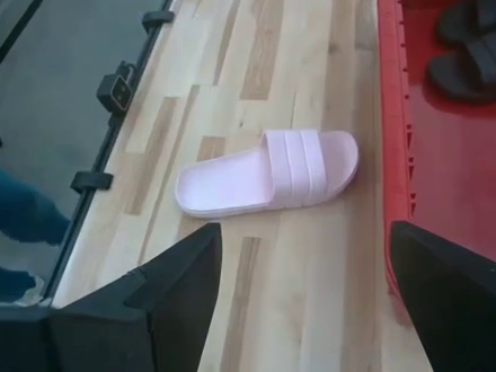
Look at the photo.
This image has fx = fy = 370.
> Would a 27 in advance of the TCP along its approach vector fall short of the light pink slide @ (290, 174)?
No
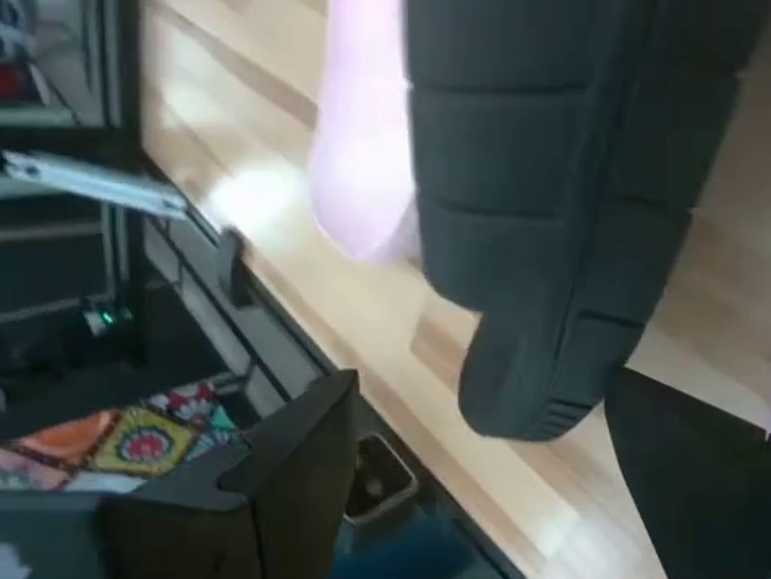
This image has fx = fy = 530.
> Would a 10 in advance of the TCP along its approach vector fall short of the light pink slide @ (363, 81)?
No
